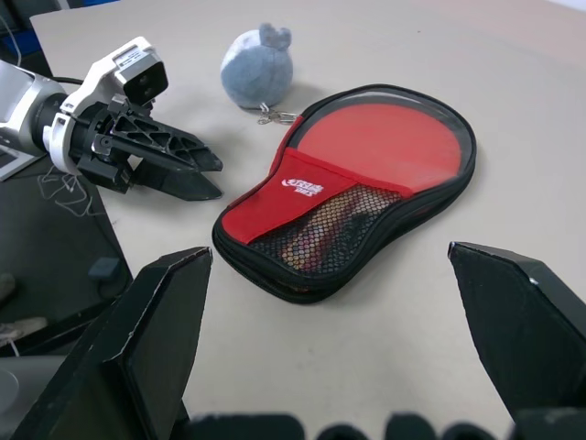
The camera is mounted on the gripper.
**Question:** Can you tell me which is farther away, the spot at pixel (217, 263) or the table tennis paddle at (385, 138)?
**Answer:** the table tennis paddle at (385, 138)

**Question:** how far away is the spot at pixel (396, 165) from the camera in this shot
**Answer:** 32.9 cm

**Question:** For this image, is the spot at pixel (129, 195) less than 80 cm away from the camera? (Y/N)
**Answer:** Y

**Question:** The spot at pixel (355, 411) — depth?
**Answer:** 20.6 cm

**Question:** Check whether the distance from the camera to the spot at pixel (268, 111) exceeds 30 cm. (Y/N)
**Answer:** Y

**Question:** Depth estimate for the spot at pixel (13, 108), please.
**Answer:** 28.5 cm

